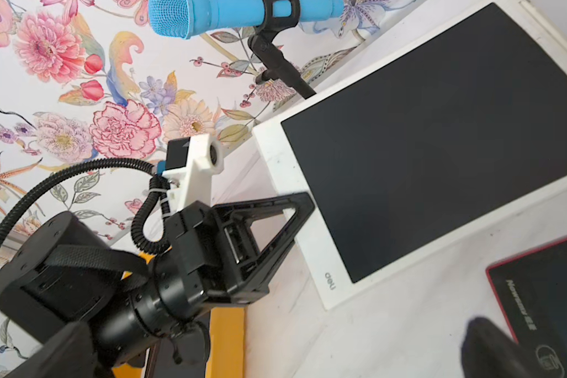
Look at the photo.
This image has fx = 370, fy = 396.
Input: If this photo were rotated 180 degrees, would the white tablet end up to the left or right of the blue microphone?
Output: left
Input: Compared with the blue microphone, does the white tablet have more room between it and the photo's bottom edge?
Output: no
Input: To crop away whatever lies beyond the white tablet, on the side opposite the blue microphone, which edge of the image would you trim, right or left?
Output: right
